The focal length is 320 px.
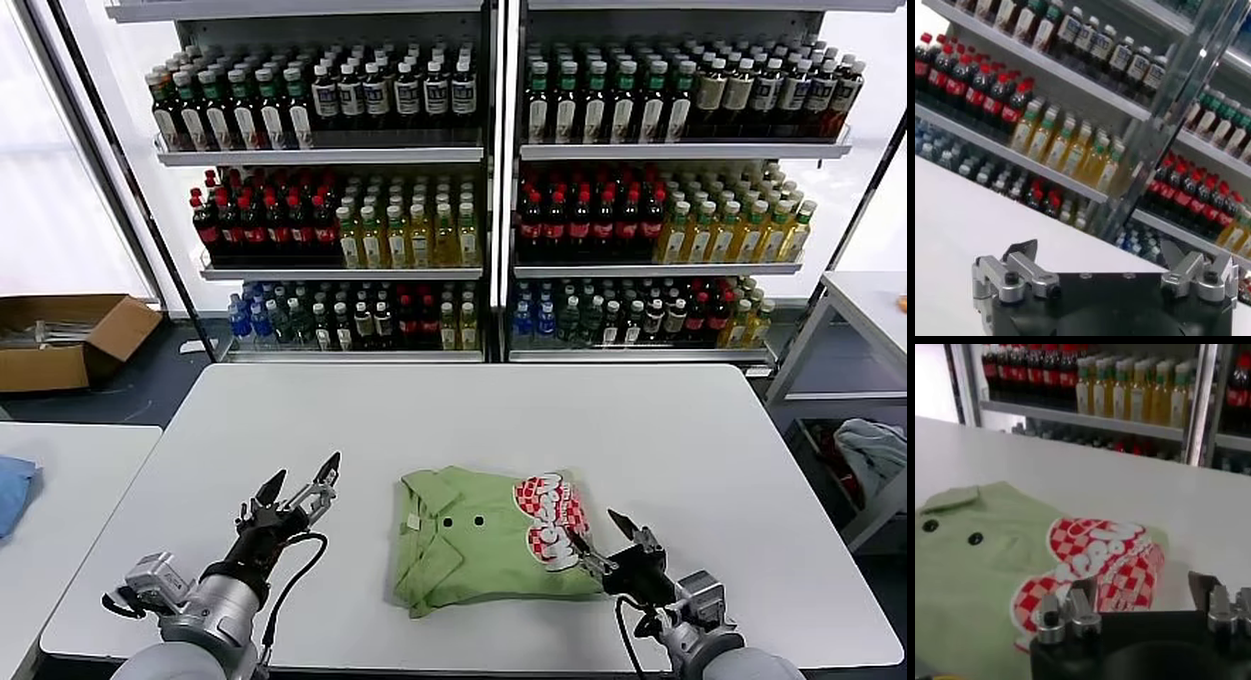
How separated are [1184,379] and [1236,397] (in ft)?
0.603

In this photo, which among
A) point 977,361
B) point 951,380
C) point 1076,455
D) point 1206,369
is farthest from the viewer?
point 977,361

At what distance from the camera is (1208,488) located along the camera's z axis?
0.473 m

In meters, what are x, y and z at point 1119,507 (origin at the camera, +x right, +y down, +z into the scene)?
(0.050, -0.006, 0.428)

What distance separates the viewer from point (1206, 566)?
31.2 centimetres

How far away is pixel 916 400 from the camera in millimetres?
2528

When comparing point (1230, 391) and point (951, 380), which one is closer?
point (1230, 391)

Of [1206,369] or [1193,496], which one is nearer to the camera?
[1193,496]

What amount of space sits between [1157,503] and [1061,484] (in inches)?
6.03

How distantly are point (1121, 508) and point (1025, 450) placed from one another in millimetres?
286

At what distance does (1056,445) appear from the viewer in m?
0.663

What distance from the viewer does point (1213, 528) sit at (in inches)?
14.73

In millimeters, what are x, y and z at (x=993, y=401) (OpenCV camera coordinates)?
(-363, -455, 1379)

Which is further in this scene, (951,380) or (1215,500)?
(951,380)

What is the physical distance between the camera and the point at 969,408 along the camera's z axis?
2310mm

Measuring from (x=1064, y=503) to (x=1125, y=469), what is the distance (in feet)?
0.509

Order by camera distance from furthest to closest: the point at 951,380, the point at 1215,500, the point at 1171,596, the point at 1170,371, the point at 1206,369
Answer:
1. the point at 951,380
2. the point at 1170,371
3. the point at 1206,369
4. the point at 1215,500
5. the point at 1171,596

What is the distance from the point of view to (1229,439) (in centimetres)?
95.8

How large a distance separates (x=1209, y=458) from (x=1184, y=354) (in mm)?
529

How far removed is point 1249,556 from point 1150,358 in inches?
40.79

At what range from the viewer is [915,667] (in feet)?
0.791

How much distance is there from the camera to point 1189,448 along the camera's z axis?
36.92 inches

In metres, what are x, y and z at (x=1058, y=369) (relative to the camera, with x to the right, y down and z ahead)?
(-0.086, -0.530, 1.198)
